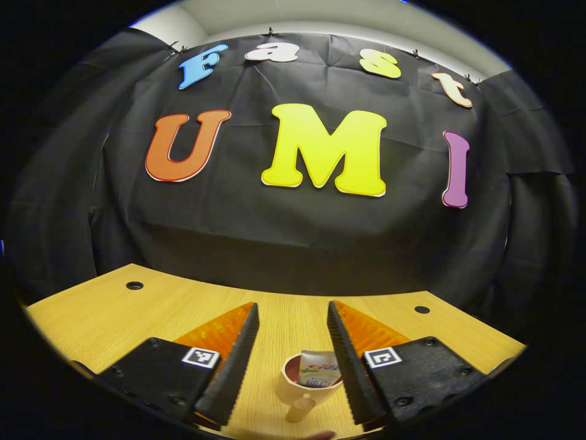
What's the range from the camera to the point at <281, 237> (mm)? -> 508 mm, roughly.
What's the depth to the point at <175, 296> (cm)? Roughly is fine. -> Approximately 37 cm.
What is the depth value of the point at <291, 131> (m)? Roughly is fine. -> Maybe 0.50 m.
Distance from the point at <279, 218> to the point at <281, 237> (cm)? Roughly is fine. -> They're about 6 cm apart.
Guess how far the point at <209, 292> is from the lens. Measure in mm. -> 445 mm from the camera.
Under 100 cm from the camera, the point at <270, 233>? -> Yep.
